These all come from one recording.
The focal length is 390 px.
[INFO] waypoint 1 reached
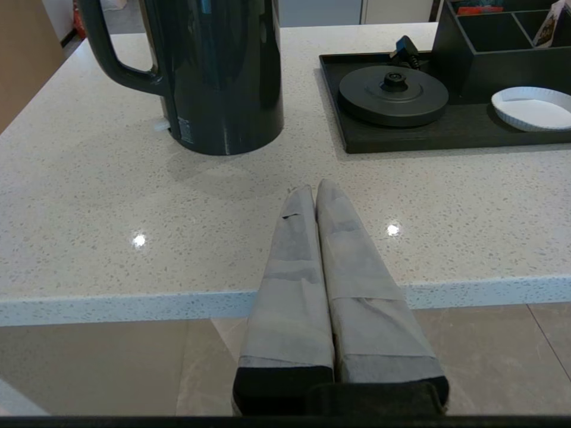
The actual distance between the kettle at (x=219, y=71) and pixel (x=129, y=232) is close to 17 centimetres.
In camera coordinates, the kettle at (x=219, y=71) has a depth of 36 centimetres.
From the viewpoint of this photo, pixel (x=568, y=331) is 119 centimetres away.
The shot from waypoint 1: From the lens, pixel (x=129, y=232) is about 36 centimetres away.
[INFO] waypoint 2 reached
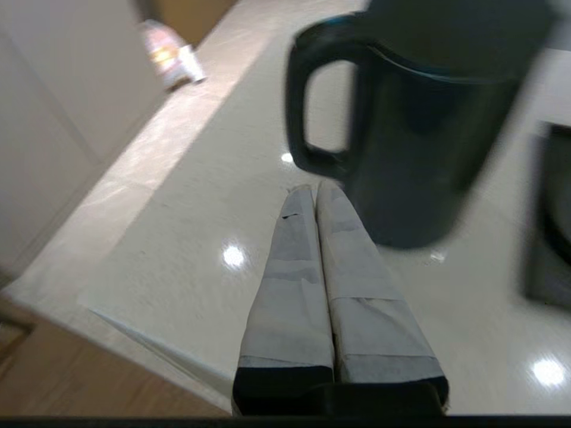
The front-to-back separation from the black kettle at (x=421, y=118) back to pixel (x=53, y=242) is 129 centimetres.
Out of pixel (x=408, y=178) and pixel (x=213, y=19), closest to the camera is pixel (x=408, y=178).
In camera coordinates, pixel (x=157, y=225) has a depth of 47 centimetres.
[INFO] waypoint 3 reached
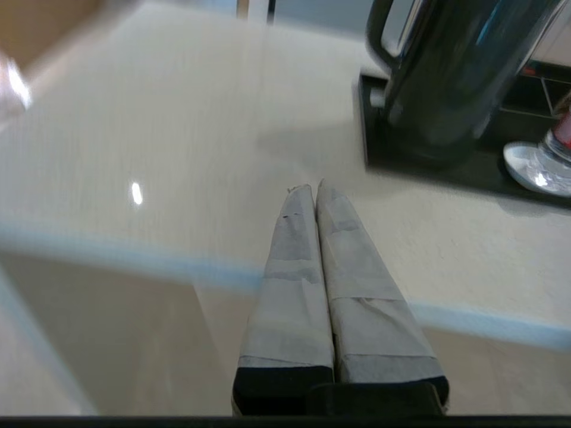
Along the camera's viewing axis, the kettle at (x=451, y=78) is 43 centimetres out.
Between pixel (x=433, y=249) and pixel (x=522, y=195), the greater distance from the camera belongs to pixel (x=522, y=195).
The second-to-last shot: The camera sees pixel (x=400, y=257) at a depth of 41 centimetres.
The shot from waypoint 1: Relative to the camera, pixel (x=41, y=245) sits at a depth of 35 centimetres.
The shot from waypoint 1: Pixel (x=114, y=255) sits 34 centimetres from the camera.
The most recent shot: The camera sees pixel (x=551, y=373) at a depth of 128 centimetres.
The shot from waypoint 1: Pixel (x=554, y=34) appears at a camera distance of 53 centimetres.
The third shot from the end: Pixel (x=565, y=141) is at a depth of 45 centimetres.
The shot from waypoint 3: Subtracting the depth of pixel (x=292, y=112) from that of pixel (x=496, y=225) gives -9 centimetres.
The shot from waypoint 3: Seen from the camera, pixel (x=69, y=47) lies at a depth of 198 centimetres.
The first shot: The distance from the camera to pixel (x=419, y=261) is 33 centimetres.
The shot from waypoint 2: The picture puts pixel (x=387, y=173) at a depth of 32 centimetres.
